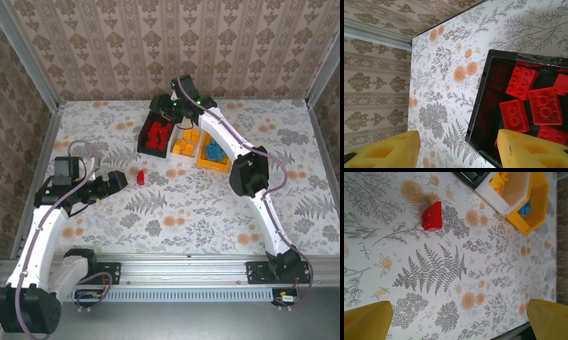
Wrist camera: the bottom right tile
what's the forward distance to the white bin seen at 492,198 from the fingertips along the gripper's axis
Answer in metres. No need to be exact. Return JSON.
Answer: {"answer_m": 0.28}
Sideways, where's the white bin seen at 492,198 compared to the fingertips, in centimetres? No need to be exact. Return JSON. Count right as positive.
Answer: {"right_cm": 8}
